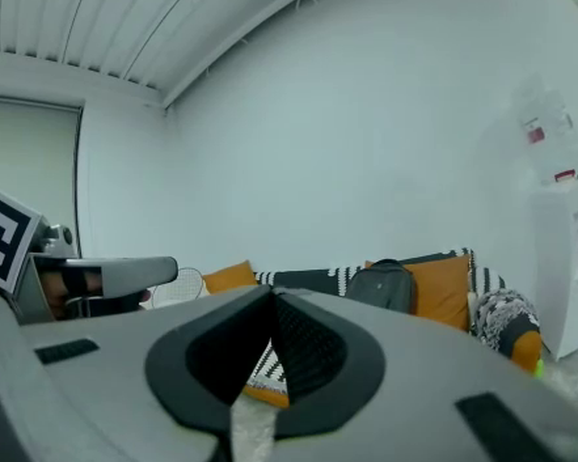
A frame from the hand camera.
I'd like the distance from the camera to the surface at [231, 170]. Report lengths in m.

1.60

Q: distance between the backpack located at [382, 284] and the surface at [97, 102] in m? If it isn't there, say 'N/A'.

2.78

